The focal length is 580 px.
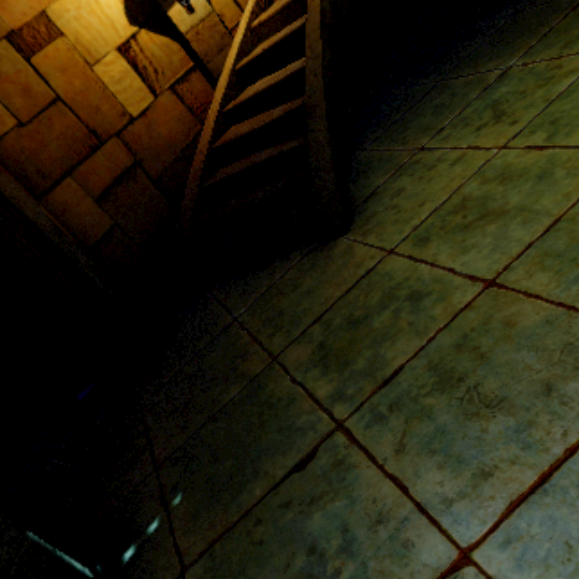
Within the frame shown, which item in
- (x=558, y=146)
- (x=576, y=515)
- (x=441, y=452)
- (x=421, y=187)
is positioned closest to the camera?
(x=576, y=515)

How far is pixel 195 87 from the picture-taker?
284 inches

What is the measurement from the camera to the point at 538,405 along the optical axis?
2272 mm

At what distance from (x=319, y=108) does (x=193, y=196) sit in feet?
7.19

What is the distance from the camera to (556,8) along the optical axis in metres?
5.84

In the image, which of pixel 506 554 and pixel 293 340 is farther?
pixel 293 340

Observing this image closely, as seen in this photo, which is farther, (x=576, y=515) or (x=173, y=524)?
(x=173, y=524)

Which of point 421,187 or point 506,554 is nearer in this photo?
point 506,554

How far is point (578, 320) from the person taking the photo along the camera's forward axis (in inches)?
98.3

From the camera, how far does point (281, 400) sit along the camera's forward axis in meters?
3.55

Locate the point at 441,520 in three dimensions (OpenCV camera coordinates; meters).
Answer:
(0.59, 0.90, 2.13)

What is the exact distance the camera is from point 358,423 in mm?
2899

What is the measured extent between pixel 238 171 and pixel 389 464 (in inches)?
170

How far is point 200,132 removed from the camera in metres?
7.28

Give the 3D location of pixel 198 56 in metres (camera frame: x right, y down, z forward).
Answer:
(-1.04, -2.65, 7.10)

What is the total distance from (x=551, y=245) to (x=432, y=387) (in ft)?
3.33

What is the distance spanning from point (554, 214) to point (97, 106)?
5.11m

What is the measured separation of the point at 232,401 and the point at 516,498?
228 cm

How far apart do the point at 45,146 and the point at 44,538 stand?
167 inches

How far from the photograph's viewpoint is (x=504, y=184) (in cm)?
385

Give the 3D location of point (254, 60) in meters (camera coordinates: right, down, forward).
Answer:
(-0.36, -2.39, 6.48)

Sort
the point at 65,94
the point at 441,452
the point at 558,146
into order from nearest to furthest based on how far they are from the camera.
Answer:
the point at 441,452
the point at 558,146
the point at 65,94

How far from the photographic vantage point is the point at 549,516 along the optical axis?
187 cm
